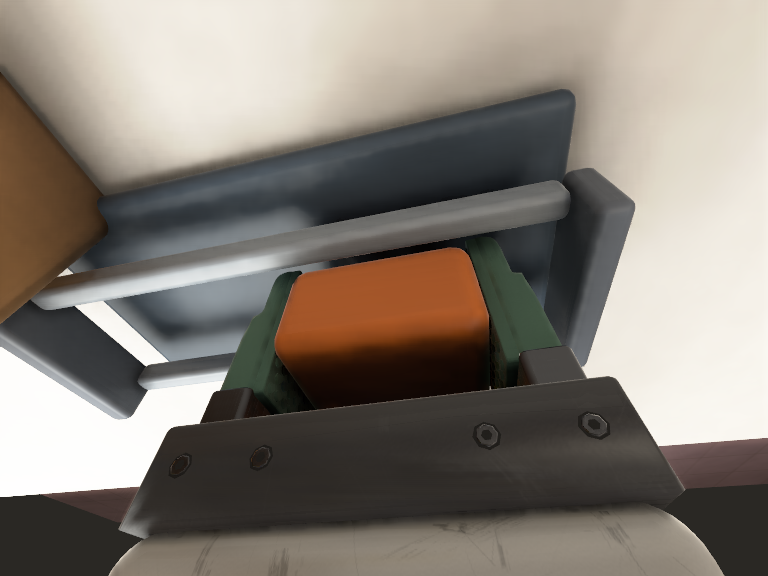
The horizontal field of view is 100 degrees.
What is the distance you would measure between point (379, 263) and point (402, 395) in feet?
0.136

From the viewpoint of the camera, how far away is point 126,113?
4.53 inches

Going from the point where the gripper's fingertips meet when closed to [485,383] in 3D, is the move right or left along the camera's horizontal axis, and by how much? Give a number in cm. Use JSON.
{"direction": "right", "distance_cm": 2.8}

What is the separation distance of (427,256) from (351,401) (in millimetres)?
51

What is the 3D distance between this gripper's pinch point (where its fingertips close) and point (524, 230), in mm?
61

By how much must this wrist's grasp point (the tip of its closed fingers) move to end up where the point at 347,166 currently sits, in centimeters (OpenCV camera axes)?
(-1.6, -4.5, -1.4)

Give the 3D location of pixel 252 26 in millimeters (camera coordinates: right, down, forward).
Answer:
(-40, -79, 99)

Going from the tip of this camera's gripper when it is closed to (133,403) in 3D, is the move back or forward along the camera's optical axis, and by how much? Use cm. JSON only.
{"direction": "forward", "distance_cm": 3.1}

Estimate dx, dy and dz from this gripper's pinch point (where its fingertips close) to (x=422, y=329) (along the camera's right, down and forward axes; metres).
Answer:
(0.007, 0.009, -0.049)

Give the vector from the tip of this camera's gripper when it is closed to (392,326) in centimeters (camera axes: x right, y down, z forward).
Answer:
(0.0, 0.8, -4.8)

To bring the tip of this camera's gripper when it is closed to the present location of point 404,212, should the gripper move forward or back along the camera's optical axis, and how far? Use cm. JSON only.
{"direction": "back", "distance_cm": 2.3}

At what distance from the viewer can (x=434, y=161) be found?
0.116m

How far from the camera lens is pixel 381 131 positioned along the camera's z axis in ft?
0.372

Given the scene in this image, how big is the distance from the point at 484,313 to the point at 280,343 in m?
0.054

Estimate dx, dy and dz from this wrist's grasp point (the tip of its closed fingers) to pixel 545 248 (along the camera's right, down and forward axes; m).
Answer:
(0.067, -0.019, 0.008)

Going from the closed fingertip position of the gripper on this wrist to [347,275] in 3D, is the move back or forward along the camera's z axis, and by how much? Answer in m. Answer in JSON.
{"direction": "back", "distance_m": 0.029}

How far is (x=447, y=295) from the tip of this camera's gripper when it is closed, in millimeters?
48

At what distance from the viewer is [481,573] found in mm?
44

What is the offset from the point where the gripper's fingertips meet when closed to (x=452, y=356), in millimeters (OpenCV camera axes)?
(16, 17, -44)

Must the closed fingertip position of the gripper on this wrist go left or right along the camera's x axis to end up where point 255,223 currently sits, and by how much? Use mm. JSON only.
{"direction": "left", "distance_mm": 55}
